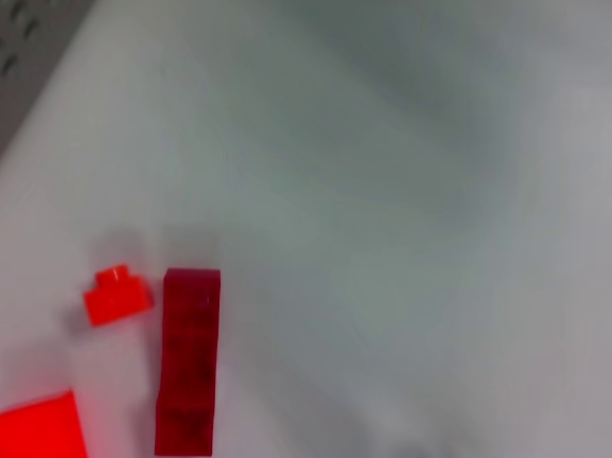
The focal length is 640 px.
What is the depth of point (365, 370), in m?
0.187
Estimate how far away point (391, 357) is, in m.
0.188
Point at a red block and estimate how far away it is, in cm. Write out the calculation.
Pixel: (120, 294)
Edge pixels: (85, 304), (145, 283)
Size in the image = sqrt((145 - 85)**2 + (304 - 283)**2) = 64 px
Real size ~ 1.7 cm
Distance = focal length * real size / size in the image = 640 * 1.7 / 64 = 17.0 cm
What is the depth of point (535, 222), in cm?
19.4
